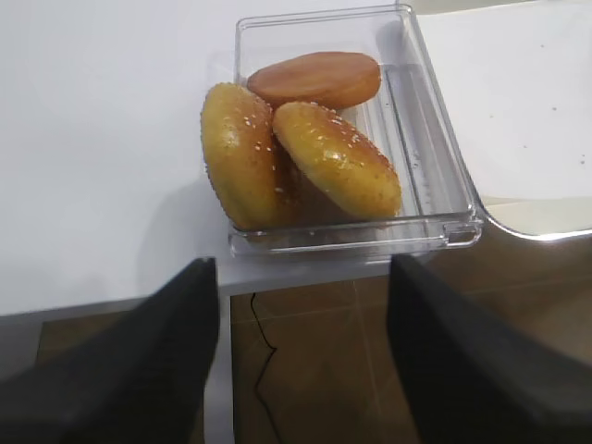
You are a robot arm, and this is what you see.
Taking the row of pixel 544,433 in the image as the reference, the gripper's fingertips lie above it.
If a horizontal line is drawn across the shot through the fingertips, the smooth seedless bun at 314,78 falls above it.
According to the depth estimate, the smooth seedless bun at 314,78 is 12in from the camera.
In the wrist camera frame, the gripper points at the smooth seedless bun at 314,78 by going up.
